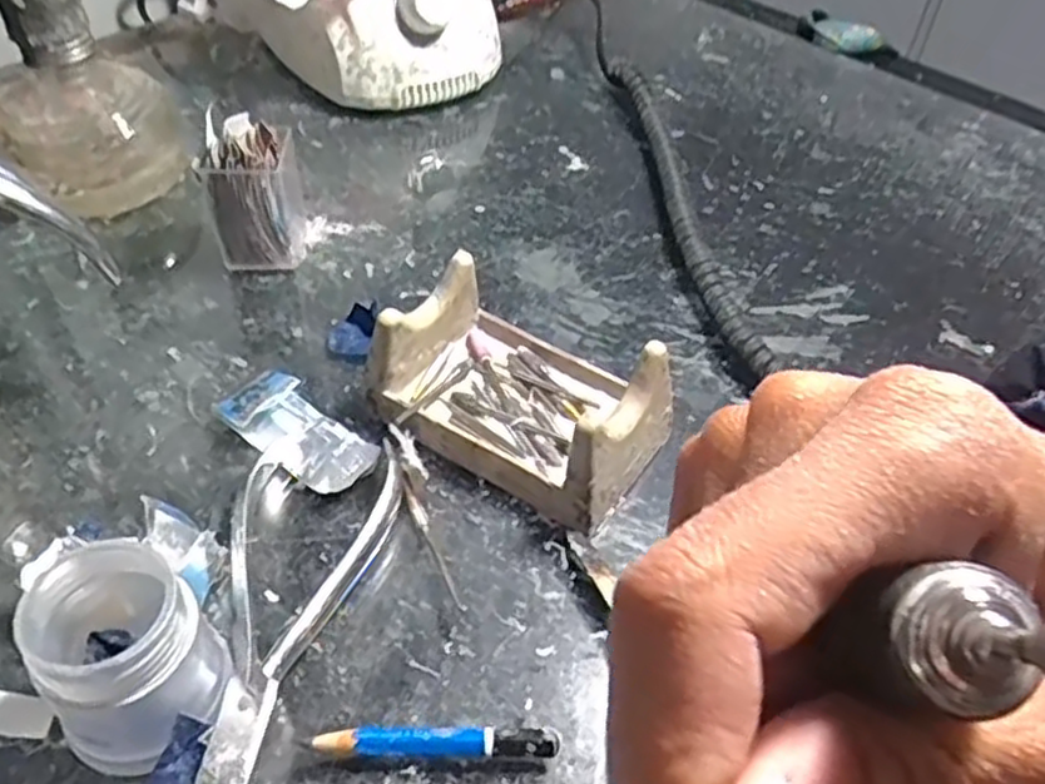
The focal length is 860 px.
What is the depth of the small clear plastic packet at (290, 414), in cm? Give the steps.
Edges: (242, 385), (355, 480)
Physical span across the view ≈ 5.2 cm
Span in the image = √((355 − 242)² + (480 − 385)²) = 148 px
Distance from the camera = focal length × physical span / span in the image = 860 × 5.2 / 148 = 30.2 cm
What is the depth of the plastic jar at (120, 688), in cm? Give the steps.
Edges: (35, 580), (156, 764)
Physical span across the view ≈ 5.8 cm
Span in the image = √((156 − 35)² + (764 − 580)²) = 220 px
Distance from the camera = focal length × physical span / span in the image = 860 × 5.8 / 220 = 22.7 cm
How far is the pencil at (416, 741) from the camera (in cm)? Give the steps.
Edges: (303, 743), (560, 743)
Physical span across the view ≈ 6.9 cm
Span in the image = 560 − 303 = 257 px
Distance from the camera = focal length × physical span / span in the image = 860 × 6.9 / 257 = 23.1 cm
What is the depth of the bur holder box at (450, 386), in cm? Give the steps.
Edges: (377, 317), (655, 455)
Physical span across the view ≈ 10.9 cm
Span in the image = √((655 − 377)² + (455 − 317)²) = 310 px
Distance from the camera = focal length × physical span / span in the image = 860 × 10.9 / 310 = 30.2 cm
